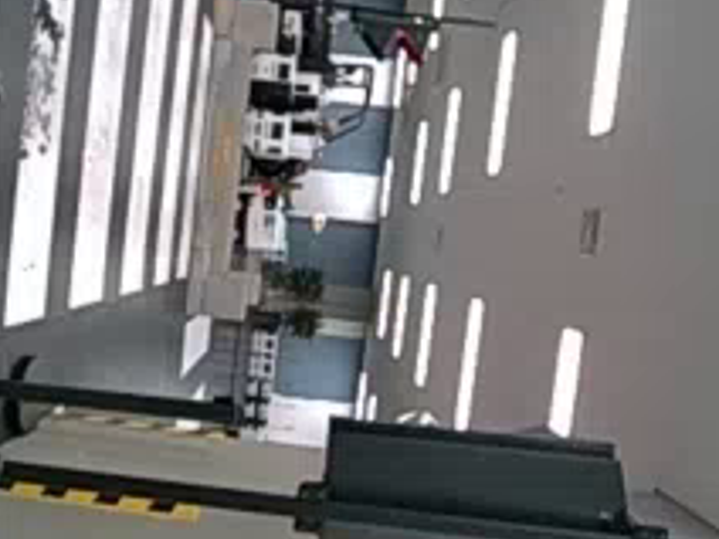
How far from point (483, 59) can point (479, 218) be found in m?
1.684

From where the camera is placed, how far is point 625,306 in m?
3.988

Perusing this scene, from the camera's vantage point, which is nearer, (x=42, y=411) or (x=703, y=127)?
(x=42, y=411)

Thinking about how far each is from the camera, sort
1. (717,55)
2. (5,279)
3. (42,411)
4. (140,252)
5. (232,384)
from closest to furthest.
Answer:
1. (5,279)
2. (42,411)
3. (717,55)
4. (140,252)
5. (232,384)

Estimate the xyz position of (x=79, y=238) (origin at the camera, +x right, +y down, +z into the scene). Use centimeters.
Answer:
(-129.3, -14.1, 325.0)

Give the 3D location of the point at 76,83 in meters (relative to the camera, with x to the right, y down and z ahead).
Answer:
(-1.187, -0.785, 2.952)

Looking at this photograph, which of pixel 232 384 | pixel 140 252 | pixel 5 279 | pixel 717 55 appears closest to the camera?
pixel 5 279

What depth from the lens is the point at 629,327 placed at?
3.895 metres

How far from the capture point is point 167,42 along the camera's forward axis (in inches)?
181.96

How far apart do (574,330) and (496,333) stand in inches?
60.22

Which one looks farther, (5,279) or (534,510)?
(5,279)

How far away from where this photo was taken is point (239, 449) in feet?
9.981

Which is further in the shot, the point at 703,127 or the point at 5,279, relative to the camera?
the point at 703,127

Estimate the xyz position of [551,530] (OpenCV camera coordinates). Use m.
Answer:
(0.430, 0.600, 1.742)

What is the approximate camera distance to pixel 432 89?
9.137 metres

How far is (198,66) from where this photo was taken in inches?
230.83

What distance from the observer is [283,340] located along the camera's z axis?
34.255 feet

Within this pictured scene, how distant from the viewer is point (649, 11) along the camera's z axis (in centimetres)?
419.4

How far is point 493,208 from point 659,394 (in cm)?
339.1

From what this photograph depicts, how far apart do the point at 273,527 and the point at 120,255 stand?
81.74 inches

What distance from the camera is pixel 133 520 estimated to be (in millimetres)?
2394

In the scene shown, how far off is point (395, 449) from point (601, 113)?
3.328m

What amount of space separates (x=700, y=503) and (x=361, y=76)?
8.397m
